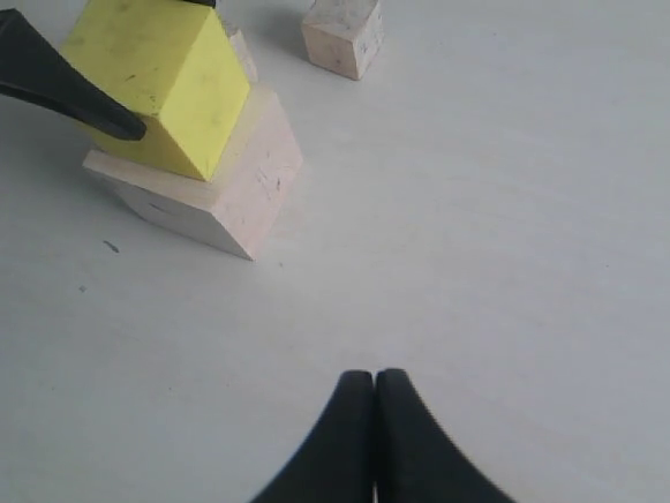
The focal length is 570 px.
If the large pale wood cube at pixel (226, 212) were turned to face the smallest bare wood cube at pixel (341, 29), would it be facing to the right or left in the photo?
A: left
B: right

B

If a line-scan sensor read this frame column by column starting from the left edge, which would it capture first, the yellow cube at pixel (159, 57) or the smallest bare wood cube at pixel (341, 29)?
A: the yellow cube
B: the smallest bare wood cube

A

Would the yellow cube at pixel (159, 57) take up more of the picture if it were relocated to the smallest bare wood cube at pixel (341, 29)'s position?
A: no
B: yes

A

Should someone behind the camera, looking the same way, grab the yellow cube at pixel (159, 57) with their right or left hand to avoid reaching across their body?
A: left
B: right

A

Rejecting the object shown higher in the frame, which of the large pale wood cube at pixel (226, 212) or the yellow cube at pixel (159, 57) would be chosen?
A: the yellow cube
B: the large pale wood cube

B

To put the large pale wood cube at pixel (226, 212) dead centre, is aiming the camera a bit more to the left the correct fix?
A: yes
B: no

A

